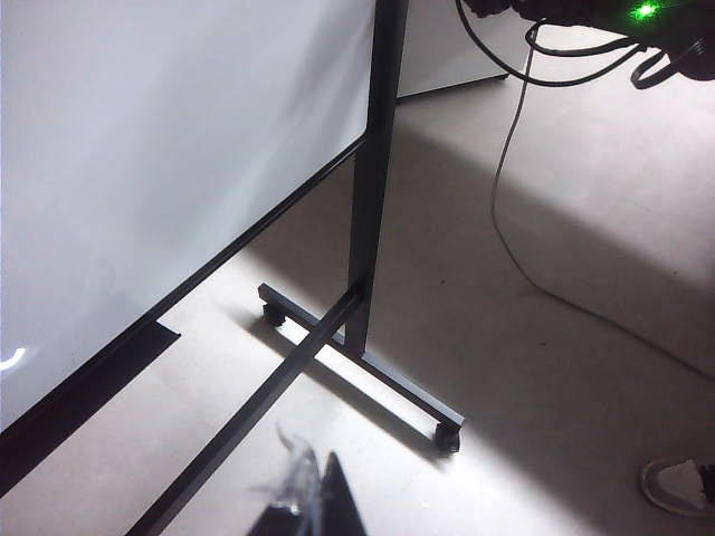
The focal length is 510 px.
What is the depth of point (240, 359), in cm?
115.9
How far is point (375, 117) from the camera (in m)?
0.576
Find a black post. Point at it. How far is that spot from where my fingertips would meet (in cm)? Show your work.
Where the fingertips would meet: at (317, 472), depth: about 9.5 cm
Black post: at (371, 218), depth: about 72.4 cm
Ahead = object depth - fingertip depth = 72.4 - 9.5 = 62.9 cm
Right of the fingertips: about 1.5 cm
Down from the fingertips: about -11.1 cm
Straight-line distance = sqrt(ahead^2 + right^2 + down^2) = sqrt(62.9^2 + 1.5^2 + (-11.1)^2) = 63.9 cm
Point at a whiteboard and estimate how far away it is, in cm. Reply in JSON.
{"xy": [164, 120], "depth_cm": 33.3}
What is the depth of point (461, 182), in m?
1.542
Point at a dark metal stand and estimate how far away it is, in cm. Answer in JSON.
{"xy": [351, 312], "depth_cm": 87.2}
